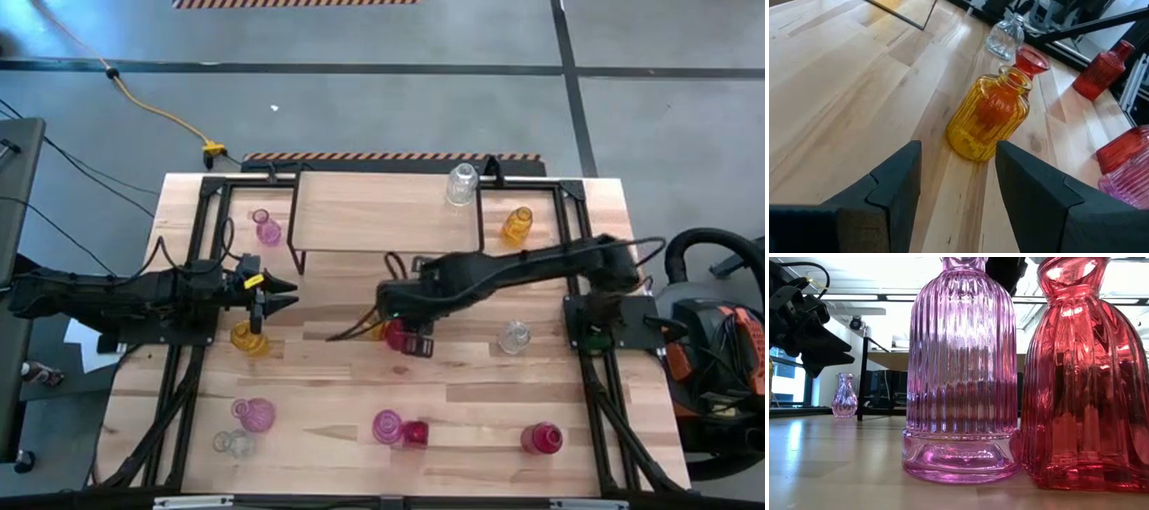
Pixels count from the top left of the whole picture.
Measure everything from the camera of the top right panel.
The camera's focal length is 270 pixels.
How far is the amber vase at pixel 990,115 displaced sideways from the gripper fingers? Give it in metres. Count right as positive.
0.038
Would moving the gripper 0.3 meters in its pointing direction leave it still before the amber vase at pixel 990,115? (yes/no)
no
